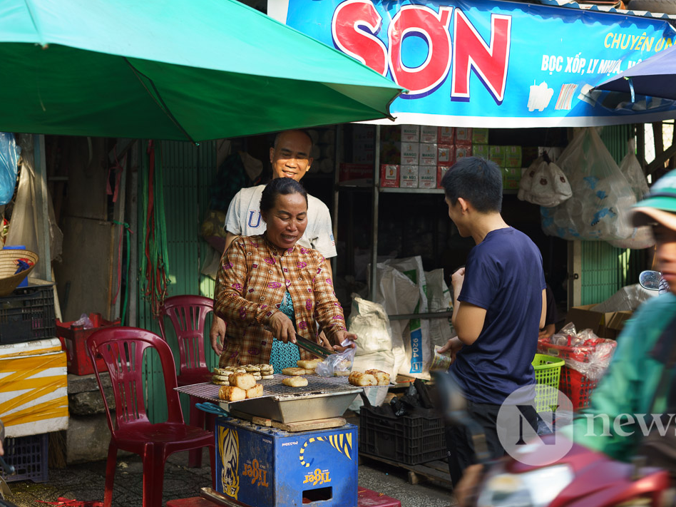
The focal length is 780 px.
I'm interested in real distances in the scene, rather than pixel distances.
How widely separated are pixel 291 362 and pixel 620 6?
4137 millimetres

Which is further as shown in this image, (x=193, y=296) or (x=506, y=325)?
(x=193, y=296)

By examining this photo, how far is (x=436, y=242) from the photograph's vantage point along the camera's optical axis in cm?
805

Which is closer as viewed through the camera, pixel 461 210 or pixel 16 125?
pixel 461 210

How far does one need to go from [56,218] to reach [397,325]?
3.17 m

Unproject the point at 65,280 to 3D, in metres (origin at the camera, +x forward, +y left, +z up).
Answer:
(6.98, 2.39, -0.24)

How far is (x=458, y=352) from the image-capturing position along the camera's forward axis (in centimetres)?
350

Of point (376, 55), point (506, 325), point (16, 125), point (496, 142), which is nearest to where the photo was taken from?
point (506, 325)

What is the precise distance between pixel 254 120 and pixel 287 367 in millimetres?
1353

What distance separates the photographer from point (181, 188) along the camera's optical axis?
6.40 meters

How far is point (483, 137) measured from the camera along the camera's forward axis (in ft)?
23.5

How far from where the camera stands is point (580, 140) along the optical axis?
7122 mm

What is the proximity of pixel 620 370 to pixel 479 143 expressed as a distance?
5.26 m

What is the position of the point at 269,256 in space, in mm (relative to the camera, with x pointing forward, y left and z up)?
(4302, 373, -15)

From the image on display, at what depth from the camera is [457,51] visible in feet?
18.4

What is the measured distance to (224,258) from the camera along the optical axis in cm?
431

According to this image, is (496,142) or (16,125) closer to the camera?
(16,125)

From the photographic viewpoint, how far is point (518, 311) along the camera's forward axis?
10.9ft

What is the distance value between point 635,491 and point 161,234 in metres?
5.00

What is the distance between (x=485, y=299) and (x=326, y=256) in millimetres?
2540

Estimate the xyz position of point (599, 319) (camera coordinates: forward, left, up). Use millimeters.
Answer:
(7209, -2450, -622)

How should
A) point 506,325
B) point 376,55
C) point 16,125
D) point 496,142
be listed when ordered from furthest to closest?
point 496,142 > point 376,55 > point 16,125 > point 506,325

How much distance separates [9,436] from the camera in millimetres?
5375
